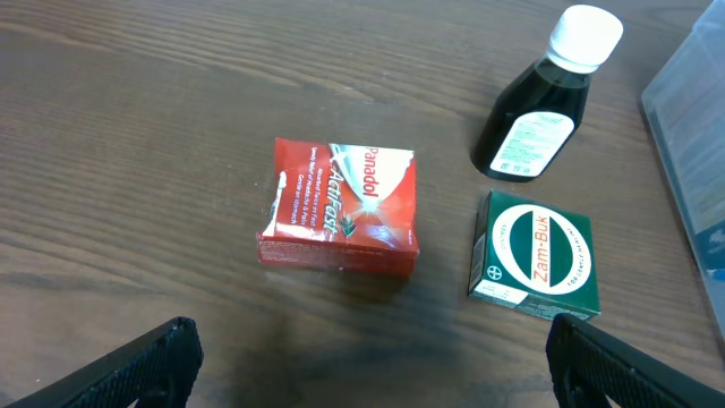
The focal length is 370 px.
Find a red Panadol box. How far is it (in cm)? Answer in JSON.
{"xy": [341, 206], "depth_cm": 19.7}
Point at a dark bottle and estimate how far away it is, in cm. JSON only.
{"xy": [538, 108], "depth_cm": 20.8}
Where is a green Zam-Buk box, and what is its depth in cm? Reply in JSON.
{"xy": [535, 252], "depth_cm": 20.1}
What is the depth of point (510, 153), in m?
0.239
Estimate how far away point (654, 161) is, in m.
0.289
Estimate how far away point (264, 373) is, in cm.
17.9
